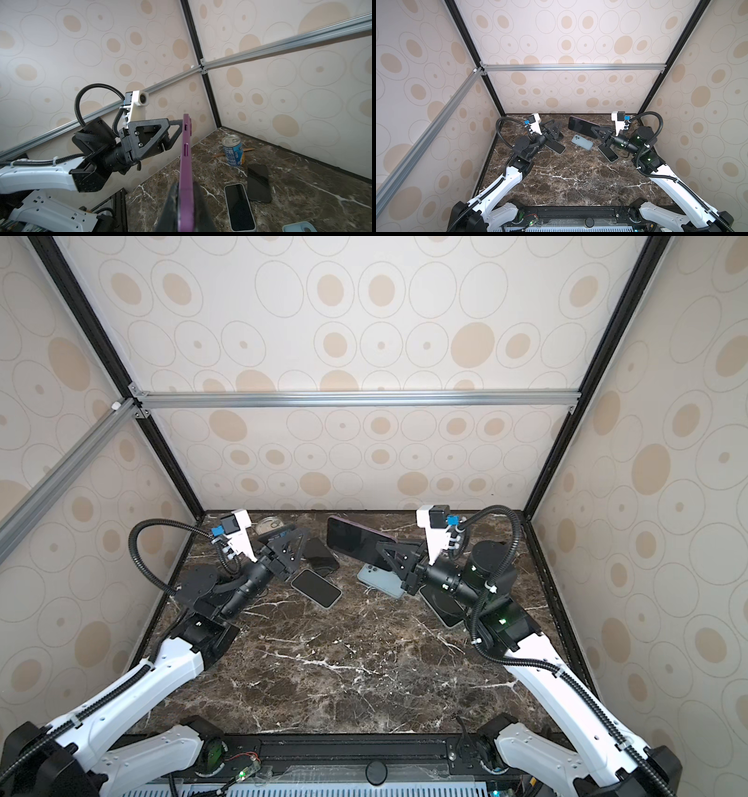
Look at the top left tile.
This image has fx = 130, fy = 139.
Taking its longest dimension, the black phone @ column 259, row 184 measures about 5.8 inches.
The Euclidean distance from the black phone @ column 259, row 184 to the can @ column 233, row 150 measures 5.5 inches.
